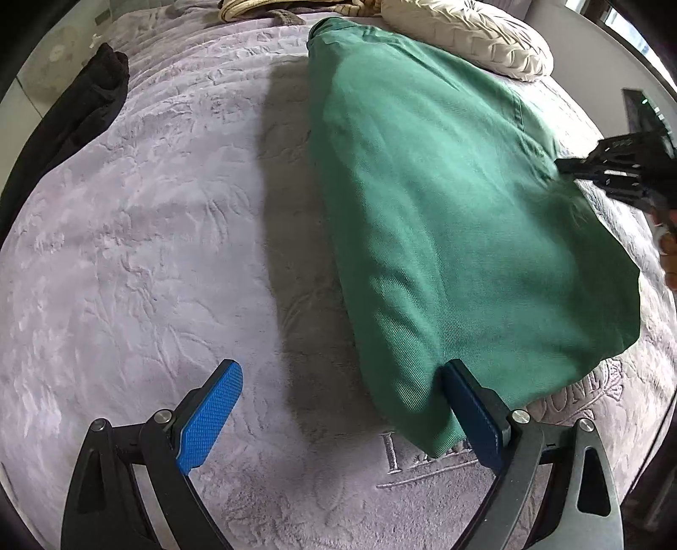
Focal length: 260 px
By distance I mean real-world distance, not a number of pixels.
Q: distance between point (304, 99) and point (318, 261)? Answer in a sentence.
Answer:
The distance separating point (304, 99) and point (318, 261) is roughly 7.2 inches.
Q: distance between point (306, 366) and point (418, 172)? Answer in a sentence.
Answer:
The distance separating point (306, 366) and point (418, 172) is roughly 5.5 inches.
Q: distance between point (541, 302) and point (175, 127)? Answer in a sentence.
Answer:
The distance separating point (541, 302) and point (175, 127) is roughly 15.3 inches.
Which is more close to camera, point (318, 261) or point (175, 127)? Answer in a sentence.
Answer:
Between point (318, 261) and point (175, 127), the one that comes first in depth is point (318, 261).
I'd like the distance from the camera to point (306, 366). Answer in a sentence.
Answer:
The camera is separated from point (306, 366) by 6.3 inches.
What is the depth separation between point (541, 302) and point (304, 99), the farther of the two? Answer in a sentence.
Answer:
The camera's distance to point (304, 99) is greater than its distance to point (541, 302) by 2.5 inches.
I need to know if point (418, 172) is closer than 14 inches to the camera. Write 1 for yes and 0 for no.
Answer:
1
